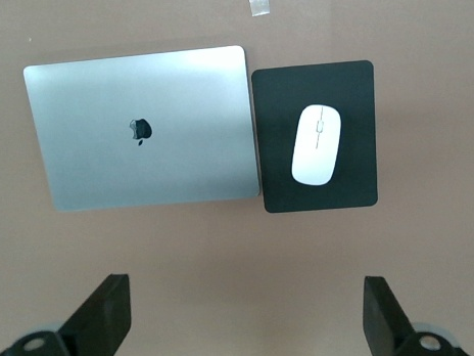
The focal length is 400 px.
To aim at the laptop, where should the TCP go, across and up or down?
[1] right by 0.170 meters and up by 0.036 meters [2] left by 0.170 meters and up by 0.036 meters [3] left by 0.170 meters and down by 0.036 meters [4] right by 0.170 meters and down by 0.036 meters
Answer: [2] left by 0.170 meters and up by 0.036 meters
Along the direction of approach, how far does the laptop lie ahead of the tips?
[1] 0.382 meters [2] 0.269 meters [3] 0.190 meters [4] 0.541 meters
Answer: [1] 0.382 meters
